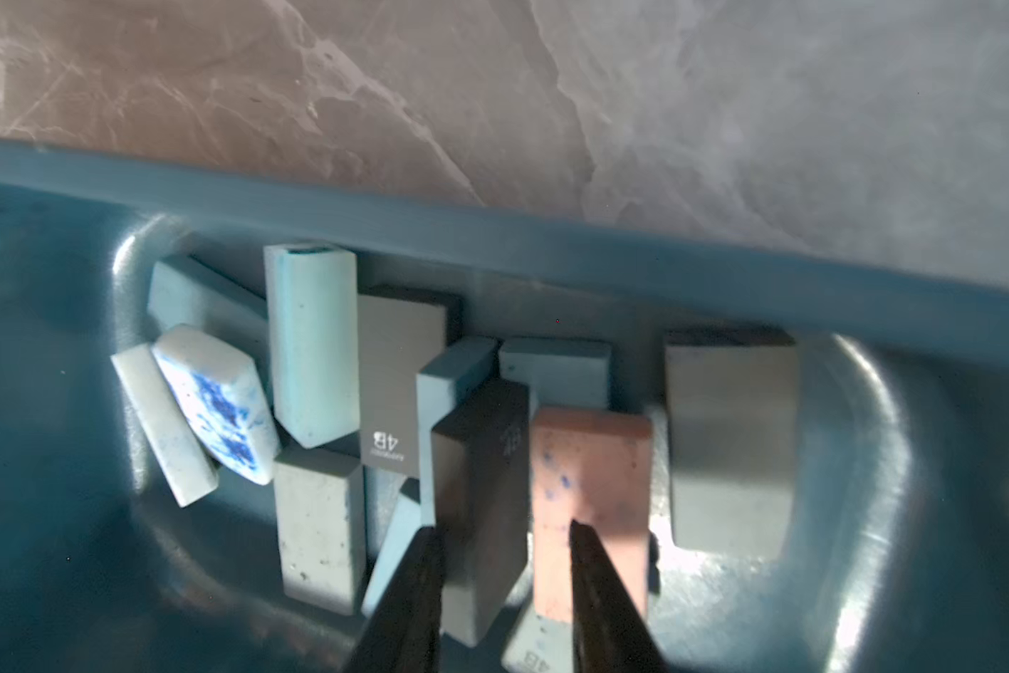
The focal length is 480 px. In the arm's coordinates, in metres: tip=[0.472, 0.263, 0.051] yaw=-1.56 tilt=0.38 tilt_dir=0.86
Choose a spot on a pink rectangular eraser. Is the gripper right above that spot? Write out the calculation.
Pink rectangular eraser: pixel (590, 448)
Where the gripper would land: (516, 536)
Gap right in the image ≈ 0.013 m
Gap up in the image ≈ 0.019 m
Image right, in the arm's axes = (cos(yaw), sin(yaw)) = (cos(-1.56), sin(-1.56)) = (0.011, -1.000)
Image up, in the arm's axes = (-sin(yaw), cos(yaw)) = (1.000, 0.011)
Move = gap right * image right + gap up * image up = 0.013 * (0.011, -1.000) + 0.019 * (1.000, 0.011) = (0.019, -0.013) m
New position = tip + move = (0.472, 0.263) + (0.019, -0.013) = (0.491, 0.250) m
Distance to move = sqrt(0.019^2 + (-0.013)^2) = 0.023 m
Lined up (within 0.02 m)? 0.023 >= 0.02, so no
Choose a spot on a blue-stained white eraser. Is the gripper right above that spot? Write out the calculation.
Blue-stained white eraser: pixel (211, 371)
Where the gripper would land: (516, 536)
Gap right in the image ≈ -0.076 m
Gap up in the image ≈ 0.025 m
Image right, in the arm's axes = (cos(yaw), sin(yaw)) = (cos(-1.56), sin(-1.56)) = (0.011, -1.000)
Image up, in the arm's axes = (-sin(yaw), cos(yaw)) = (1.000, 0.011)
Move = gap right * image right + gap up * image up = -0.076 * (0.011, -1.000) + 0.025 * (1.000, 0.011) = (0.024, 0.076) m
New position = tip + move = (0.472, 0.263) + (0.024, 0.076) = (0.496, 0.339) m
Distance to move = sqrt(0.024^2 + 0.076^2) = 0.080 m
Lined up (within 0.02 m)? 0.080 >= 0.02, so no
